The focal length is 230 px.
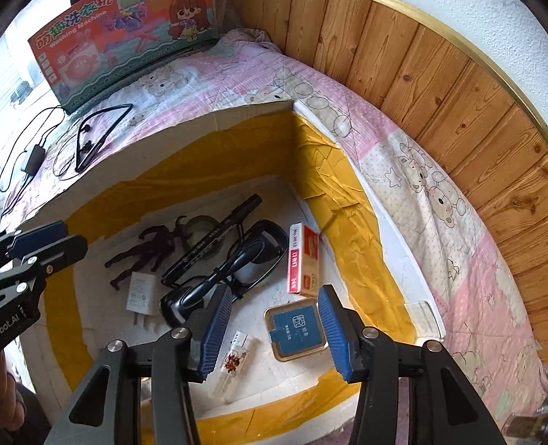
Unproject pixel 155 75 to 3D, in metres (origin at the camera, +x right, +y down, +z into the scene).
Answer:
(-0.267, -0.335, 0.375)

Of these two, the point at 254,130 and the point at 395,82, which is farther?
the point at 395,82

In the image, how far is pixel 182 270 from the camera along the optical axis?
0.212 meters

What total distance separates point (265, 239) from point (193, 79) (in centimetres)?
37.4

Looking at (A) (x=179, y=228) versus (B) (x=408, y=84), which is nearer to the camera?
(A) (x=179, y=228)

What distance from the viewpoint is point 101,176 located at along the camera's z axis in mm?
145

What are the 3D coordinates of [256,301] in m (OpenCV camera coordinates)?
(-0.018, 0.080, 0.217)

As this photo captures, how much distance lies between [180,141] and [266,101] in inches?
9.26

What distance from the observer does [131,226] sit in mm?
218

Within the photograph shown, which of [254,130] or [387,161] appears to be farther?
[387,161]

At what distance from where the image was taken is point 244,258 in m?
0.211

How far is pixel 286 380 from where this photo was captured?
186 mm

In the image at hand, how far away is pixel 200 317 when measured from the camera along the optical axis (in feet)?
0.275

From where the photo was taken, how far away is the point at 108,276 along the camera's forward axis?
0.683ft

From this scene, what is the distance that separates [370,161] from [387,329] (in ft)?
0.770

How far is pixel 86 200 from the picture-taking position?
150 mm

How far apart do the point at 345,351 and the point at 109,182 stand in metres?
0.207

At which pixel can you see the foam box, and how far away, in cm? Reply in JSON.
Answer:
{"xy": [365, 188], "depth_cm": 14.2}
